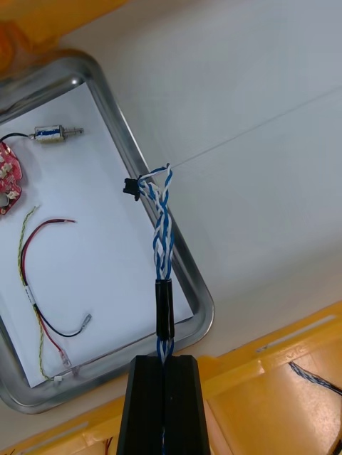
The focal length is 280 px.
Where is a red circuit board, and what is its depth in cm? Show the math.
Position in the image: (10, 168)
Endpoints: (11, 149), (11, 207)
Size in pixels = 207 - 149 = 58 px
True size ≈ 6.6 cm
Depth = focal length · true size / size in pixels = 280 · 6.6 / 58 = 31.9 cm
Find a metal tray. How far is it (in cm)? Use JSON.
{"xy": [60, 73], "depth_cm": 31.5}
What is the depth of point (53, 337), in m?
0.33
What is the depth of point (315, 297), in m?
0.33
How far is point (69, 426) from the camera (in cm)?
31.3
